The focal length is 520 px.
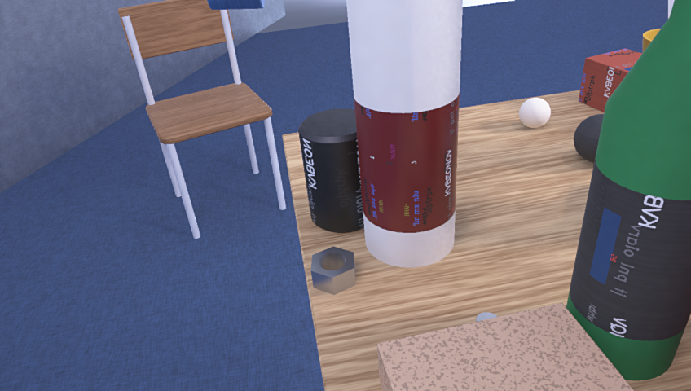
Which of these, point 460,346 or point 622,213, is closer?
point 622,213

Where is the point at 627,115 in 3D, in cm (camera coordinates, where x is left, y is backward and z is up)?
(-15.5, -28.5, 4.4)

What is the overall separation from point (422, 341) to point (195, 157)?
257.1cm

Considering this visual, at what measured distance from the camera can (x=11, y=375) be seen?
159.9 cm

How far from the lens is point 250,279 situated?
1.887 meters

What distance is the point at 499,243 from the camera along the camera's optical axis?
502 mm

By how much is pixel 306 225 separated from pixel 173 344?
1287mm

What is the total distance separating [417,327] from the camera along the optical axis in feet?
1.377

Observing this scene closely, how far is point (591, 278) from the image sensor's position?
13.59 inches

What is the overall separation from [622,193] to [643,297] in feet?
0.239

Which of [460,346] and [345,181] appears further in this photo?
[345,181]

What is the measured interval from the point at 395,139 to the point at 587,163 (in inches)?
12.49

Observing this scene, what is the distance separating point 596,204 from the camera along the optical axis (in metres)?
0.324

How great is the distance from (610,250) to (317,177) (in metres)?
0.270

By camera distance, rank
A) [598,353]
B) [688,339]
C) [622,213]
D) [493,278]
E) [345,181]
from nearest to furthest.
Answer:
[622,213]
[598,353]
[688,339]
[493,278]
[345,181]

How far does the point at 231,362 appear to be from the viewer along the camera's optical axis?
5.161ft

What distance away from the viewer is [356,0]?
1.240 feet

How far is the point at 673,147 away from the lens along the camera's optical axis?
271 millimetres

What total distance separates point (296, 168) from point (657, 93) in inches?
17.83

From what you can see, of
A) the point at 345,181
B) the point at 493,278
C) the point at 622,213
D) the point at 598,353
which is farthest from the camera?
the point at 345,181

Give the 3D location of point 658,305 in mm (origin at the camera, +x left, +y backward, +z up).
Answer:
(-195, -324, -69)

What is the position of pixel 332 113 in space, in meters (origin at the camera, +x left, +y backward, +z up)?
(0.013, -0.524, 0.083)
